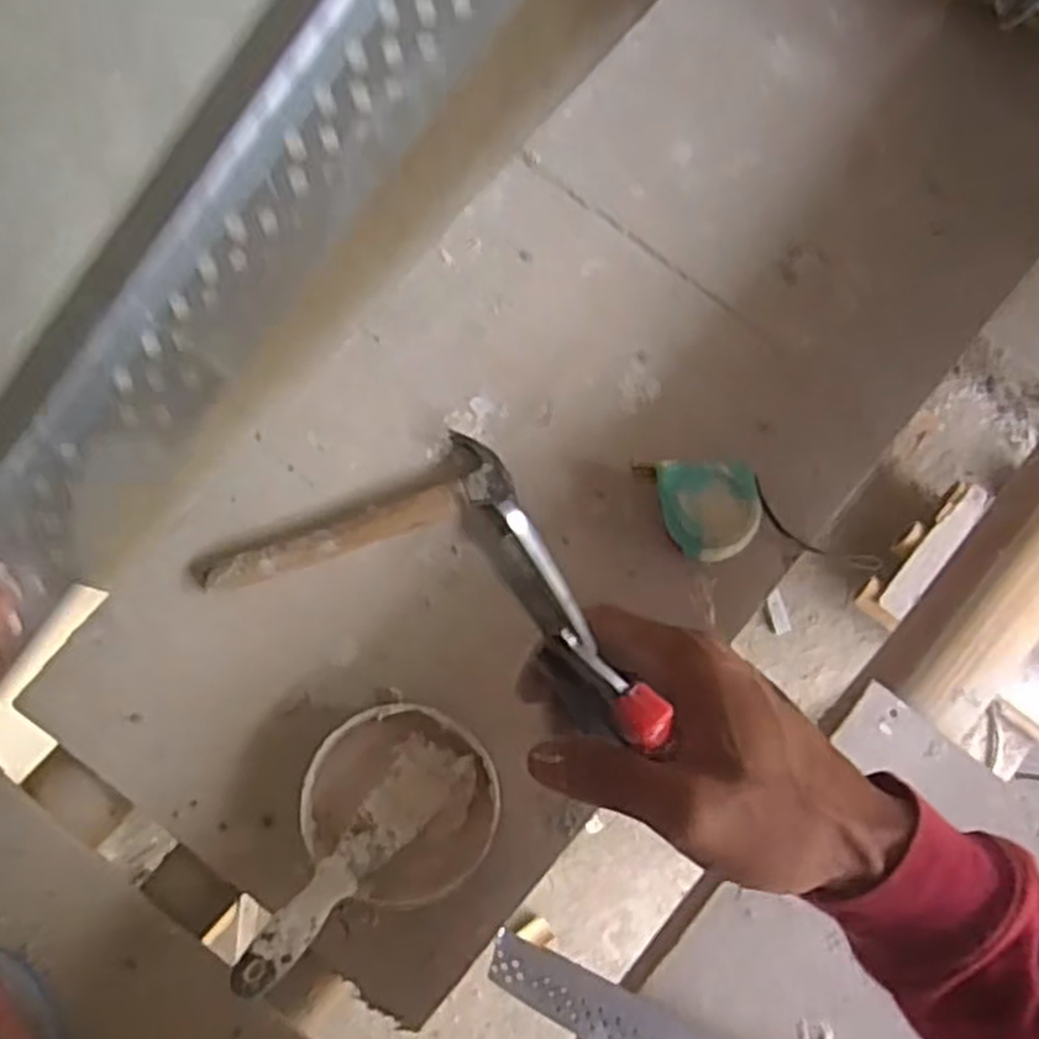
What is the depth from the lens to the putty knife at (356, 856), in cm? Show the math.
Edges: (449, 746), (260, 997)
Real size parallel to the image plane: about 23.1 cm
Apparent size = sqrt((449 - 260)^2 + (997 - 746)^2) = 314 px
Focal length: about 900 px
Depth = focal length * real size / apparent size = 900 * 23.1 / 314 = 66.2 cm
